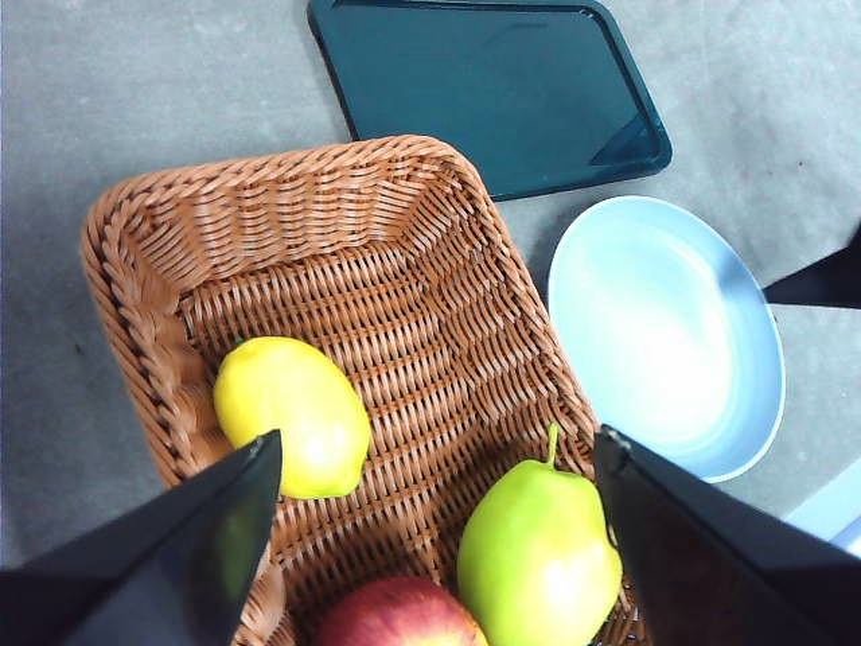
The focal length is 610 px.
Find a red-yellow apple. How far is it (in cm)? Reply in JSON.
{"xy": [397, 621], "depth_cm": 23.4}
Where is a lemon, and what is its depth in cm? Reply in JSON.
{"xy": [292, 416], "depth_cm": 25.3}
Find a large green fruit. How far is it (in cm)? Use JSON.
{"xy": [538, 557], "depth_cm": 26.6}
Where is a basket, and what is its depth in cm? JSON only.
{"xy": [123, 269], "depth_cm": 24.7}
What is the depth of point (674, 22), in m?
0.572
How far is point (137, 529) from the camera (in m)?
0.088
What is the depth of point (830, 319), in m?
0.525
